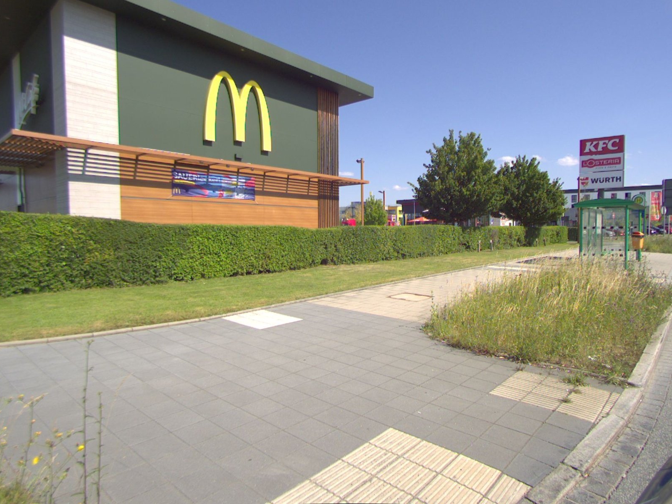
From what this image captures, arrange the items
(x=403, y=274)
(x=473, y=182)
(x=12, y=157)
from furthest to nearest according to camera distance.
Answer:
(x=473, y=182) → (x=12, y=157) → (x=403, y=274)

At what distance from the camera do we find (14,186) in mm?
19684

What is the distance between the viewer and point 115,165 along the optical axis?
1524cm

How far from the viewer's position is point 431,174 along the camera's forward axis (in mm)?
23784

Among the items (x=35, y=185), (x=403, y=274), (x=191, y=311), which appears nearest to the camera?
(x=191, y=311)

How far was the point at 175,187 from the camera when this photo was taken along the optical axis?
1685 cm

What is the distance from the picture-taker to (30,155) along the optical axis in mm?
15811

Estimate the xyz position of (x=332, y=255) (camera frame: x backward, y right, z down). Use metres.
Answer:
(-14.89, -0.11, 0.12)

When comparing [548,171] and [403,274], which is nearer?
[403,274]

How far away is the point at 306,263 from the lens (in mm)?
13942

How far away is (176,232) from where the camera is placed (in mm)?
10755

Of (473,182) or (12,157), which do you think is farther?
(473,182)

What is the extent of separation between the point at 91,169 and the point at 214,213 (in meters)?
4.82

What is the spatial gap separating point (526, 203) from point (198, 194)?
22.5 metres

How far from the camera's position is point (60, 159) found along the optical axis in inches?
579

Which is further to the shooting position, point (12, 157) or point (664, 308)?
point (12, 157)

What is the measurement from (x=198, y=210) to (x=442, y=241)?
11.5m

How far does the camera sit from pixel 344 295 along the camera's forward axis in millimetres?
9098

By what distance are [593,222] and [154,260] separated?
54.0 ft

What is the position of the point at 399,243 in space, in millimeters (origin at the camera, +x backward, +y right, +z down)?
(-17549, 2683, -348)

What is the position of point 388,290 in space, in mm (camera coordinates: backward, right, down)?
(-9774, 1236, 882)

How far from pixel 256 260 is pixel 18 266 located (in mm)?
5554

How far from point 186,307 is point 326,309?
2.47 meters
